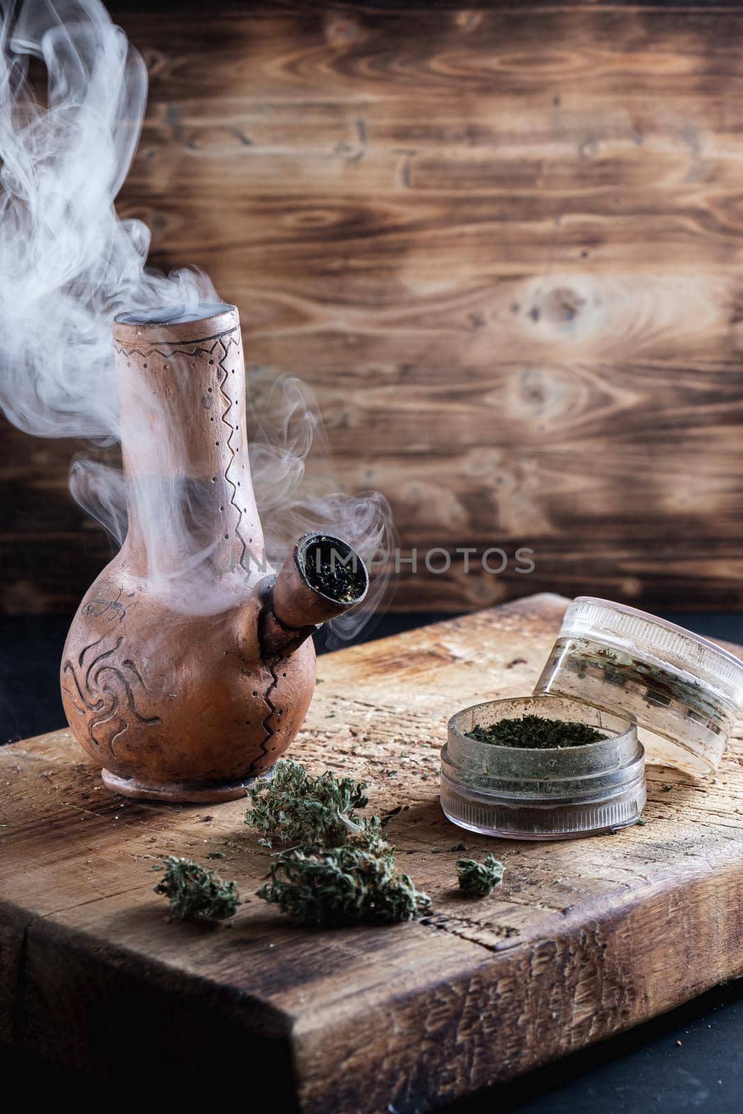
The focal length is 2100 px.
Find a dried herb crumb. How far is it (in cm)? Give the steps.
Location: (342, 885)
Edge pixels: (267, 883), (429, 898)
Size in pixels = √((429 − 267)² + (898 − 883)²) = 163 px
Physical size ≈ 4.2 cm
Depth = focal length × physical size / size in pixels = 2100 × 4.2 / 163 = 54.1 cm
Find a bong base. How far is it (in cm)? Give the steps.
Location: (178, 789)
Edge pixels: (105, 785), (269, 775)
Size in pixels = √((269 − 105)² + (785 − 775)²) = 164 px
Physical size ≈ 4.9 cm
Depth = focal length × physical size / size in pixels = 2100 × 4.9 / 164 = 62.7 cm
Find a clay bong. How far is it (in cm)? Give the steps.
Location: (195, 586)
Edge pixels: (195, 322), (195, 800)
Size in pixels = 800 − 322 = 478 px
Physical size ≈ 13.7 cm
Depth = focal length × physical size / size in pixels = 2100 × 13.7 / 478 = 60.2 cm
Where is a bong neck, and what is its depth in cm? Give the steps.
Location: (187, 447)
Edge pixels: (174, 322), (200, 574)
Size in pixels = √((200 − 174)² + (574 − 322)²) = 253 px
Physical size ≈ 7.3 cm
Depth = focal length × physical size / size in pixels = 2100 × 7.3 / 253 = 60.6 cm
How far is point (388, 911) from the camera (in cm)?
53.6
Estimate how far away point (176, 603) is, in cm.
60.2
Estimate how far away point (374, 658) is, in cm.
75.9
